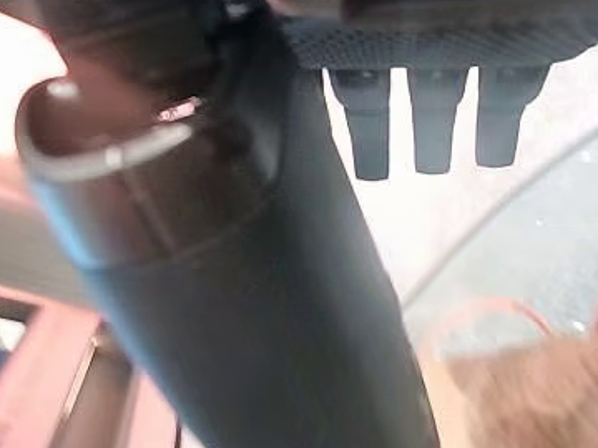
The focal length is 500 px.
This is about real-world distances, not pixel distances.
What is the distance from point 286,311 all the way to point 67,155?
0.030 metres

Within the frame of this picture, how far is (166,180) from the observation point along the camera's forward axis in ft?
0.181

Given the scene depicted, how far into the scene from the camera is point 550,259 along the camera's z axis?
696 millimetres

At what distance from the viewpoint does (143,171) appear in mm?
55

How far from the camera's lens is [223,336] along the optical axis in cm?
6.6

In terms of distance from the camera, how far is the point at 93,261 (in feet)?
0.195

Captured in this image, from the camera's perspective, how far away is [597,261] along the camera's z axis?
0.616 metres

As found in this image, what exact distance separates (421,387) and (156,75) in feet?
0.234

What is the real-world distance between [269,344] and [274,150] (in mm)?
26

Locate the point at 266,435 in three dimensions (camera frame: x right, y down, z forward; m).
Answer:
(-0.004, 0.031, 0.077)

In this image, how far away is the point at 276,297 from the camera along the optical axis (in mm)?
65

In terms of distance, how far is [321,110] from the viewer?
70 millimetres

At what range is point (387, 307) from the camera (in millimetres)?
83

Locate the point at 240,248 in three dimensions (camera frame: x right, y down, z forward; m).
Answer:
(-0.006, 0.003, 0.060)

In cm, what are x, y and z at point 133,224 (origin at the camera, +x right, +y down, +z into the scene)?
(-1.7, 0.0, 5.7)
